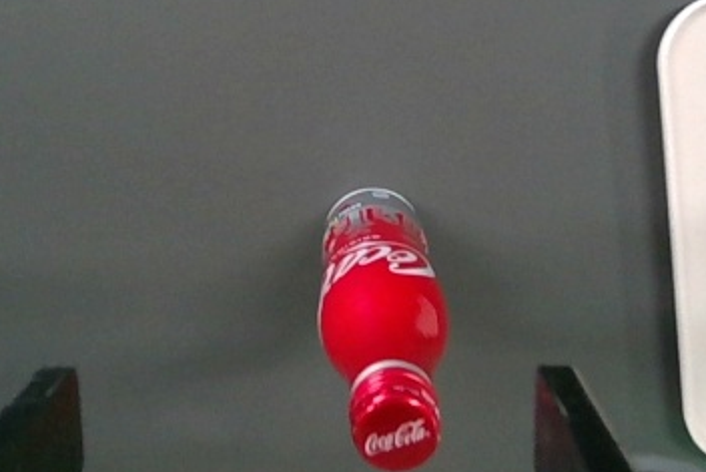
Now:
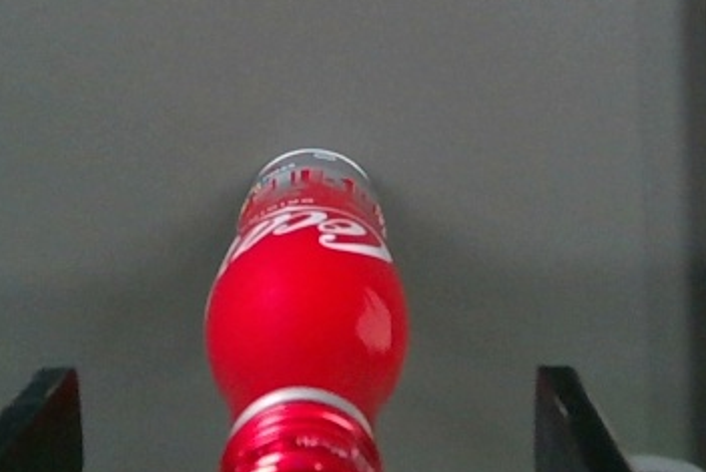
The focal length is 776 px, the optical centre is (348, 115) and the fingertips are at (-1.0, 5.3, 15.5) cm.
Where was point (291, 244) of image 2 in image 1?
[372, 271]
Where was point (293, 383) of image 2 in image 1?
[384, 358]
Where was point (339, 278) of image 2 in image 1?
[403, 292]
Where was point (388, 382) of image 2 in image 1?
[436, 357]
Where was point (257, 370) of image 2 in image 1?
[362, 352]
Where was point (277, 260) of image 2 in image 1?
[364, 282]
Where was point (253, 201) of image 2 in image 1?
[334, 233]
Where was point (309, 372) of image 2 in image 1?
[392, 351]
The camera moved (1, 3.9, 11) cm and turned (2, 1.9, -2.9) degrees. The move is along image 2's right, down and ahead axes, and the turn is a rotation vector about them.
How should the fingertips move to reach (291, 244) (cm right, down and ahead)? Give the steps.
Same point in image 1: (372, 271)
Lens distortion: small
Without the rotation = (372, 271) rotated by (-2, -1.9, 2.9) degrees = (338, 300)
Shift in y = 300 − 244 = 56 px
Pixels from centre = 300 − 115 = 185 px
Depth = (focal length × move down − pixels from centre × move ahead) ÷ shift = (776 × 3.9 − 185 × 11) ÷ 56 = (3026.4 − 2035) ÷ 56 = 991.4 ÷ 56 = 17.7 cm
Right of the camera = (x − centre x) × depth ÷ focal length = (291 − 348) × 17.7 ÷ 776 = -1.3 cm
Down from the camera = (y − centre y) × depth ÷ focal length = (244 − 115) × 17.7 ÷ 776 = 2.9 cm
From the fingertips = (right, down, depth) − fingertips = (-1.3, 2.9, 17.7) − (-1.0, 5.3, 15.5) = (-0.3, -2.4, 2.2) cm
Would the fingertips close on that exact spot? no
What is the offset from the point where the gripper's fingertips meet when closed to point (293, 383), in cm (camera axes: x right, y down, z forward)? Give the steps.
Same point in image 1: (384, 358)
Lens distortion: too large to triangulate
Depth by eye ≈ 14.4 cm
Right of the camera = (x − centre x) × depth ÷ focal length = (293 − 348) × 14.4 ÷ 776 = -1.0 cm
Down from the camera = (y − centre y) × depth ÷ focal length = (383 − 115) × 14.4 ÷ 776 = 5.0 cm
From the fingertips = (right, down, depth) − fingertips = (-1.0, 5.0, 14.4) − (-1.0, 5.3, 15.5) = (0.0, -0.3, -1.1) cm
Would the fingertips close on that exact spot? yes
